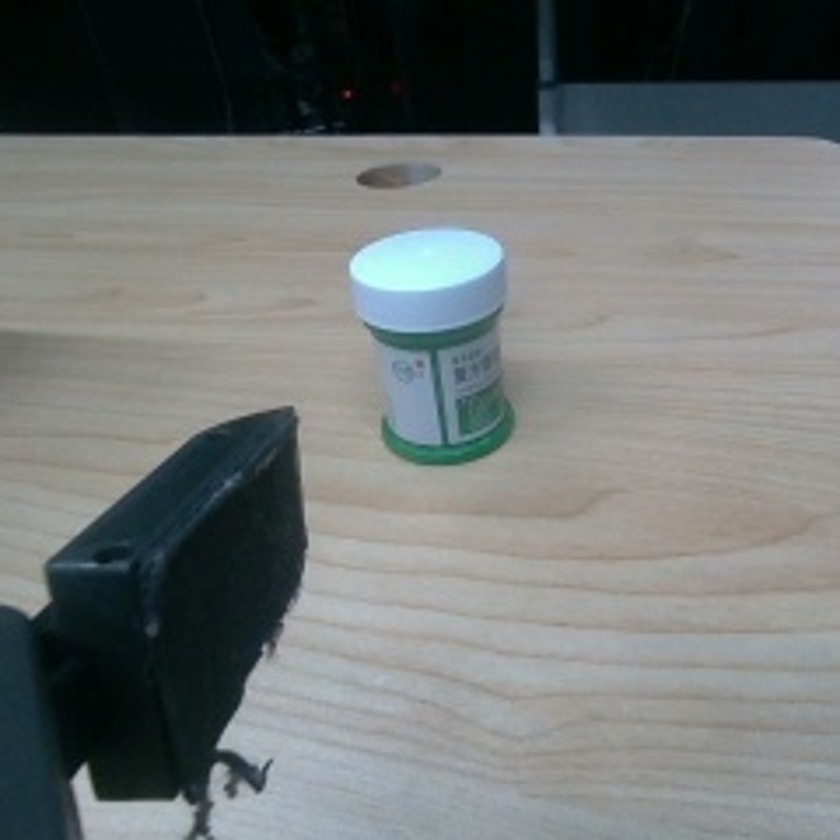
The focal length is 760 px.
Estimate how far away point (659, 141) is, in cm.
46.8
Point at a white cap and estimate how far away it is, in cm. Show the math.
Location: (425, 271)
Edges: (351, 280), (505, 280)
Size in the image = 505 - 351 = 154 px
Real size ~ 3.9 cm
Depth = focal length * real size / size in the image = 760 * 3.9 / 154 = 19.2 cm
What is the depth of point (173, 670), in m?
0.065
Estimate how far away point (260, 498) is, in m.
0.082
